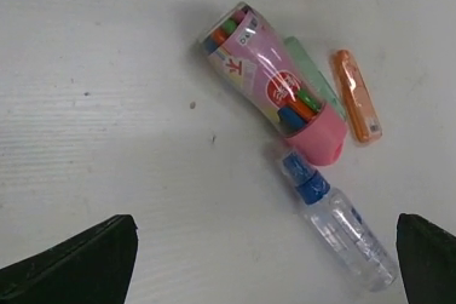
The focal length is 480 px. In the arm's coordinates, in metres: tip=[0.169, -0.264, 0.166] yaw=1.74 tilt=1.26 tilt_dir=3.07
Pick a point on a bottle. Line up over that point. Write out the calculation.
Bottle: at (328, 208)
Going straight down, the gripper lands at: (108, 265)
Error right in the picture ≈ 0.150 m
Error up in the picture ≈ 0.047 m
Picture right, in the arm's axes = (cos(yaw), sin(yaw)) = (cos(1.74), sin(1.74)) = (-0.168, 0.986)
Picture up, in the arm's axes = (-sin(yaw), cos(yaw)) = (-0.986, -0.168)
Move = error right · picture right + error up · picture up = 0.150 · (-0.168, 0.986) + 0.047 · (-0.986, -0.168) = (-0.072, 0.140) m
Target = tip + move = (0.169, -0.264) + (-0.072, 0.140) = (0.097, -0.124) m
Length of the move = √((-0.072)² + 0.140²) = 0.157 m
Lined up already (within 0.02 m)? 0.157 ≥ 0.02, so no
